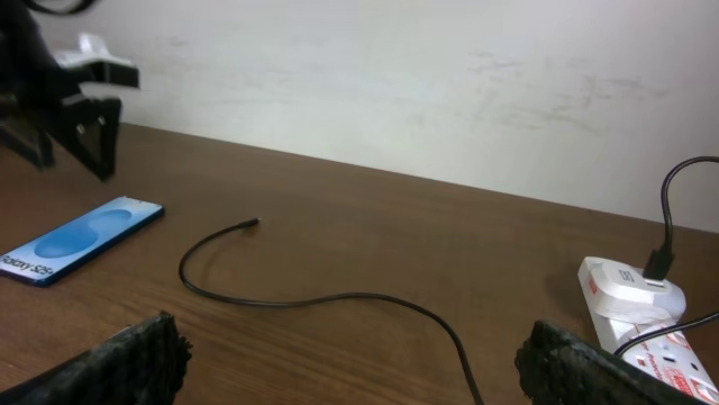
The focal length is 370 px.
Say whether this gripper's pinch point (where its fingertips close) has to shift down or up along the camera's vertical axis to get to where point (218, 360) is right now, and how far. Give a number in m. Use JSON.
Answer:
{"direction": "down", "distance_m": 0.090}

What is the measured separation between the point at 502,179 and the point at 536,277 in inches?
8.87

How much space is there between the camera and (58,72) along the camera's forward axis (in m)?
0.308

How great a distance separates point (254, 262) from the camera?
0.397 meters

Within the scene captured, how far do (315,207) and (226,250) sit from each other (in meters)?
0.144

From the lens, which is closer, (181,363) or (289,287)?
(181,363)

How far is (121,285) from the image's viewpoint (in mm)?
350

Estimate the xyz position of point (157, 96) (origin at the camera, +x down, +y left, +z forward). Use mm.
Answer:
(-208, 393, 718)

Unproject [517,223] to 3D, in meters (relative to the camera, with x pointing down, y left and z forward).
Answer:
(0.031, -0.230, 0.520)

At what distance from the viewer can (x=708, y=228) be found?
1.774ft

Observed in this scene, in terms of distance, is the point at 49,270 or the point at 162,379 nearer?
the point at 162,379

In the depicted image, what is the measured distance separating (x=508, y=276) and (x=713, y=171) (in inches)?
14.51

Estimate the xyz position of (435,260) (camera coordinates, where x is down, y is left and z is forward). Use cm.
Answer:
(6.9, -9.2, 42.4)

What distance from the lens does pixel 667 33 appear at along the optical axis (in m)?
0.459

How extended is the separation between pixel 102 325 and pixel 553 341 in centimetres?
35.0

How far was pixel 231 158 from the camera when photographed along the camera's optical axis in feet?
2.127

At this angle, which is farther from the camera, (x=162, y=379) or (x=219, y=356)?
(x=219, y=356)

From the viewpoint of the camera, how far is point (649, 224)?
54.8 centimetres

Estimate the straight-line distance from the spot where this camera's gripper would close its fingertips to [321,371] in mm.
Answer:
215

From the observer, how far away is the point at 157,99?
2.368 feet

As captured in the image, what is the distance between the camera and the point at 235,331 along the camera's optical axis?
12.29 inches

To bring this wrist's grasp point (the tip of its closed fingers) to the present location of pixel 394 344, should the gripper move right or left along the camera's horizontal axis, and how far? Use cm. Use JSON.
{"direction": "right", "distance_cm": 3.3}

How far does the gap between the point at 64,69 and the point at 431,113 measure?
1.518ft

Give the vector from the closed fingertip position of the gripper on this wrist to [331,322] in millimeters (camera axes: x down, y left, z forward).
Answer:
(74, 22, 235)

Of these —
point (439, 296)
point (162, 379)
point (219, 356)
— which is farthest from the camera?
point (439, 296)

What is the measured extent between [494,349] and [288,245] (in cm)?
24.3

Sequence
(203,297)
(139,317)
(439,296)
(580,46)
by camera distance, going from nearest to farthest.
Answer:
(139,317)
(203,297)
(439,296)
(580,46)
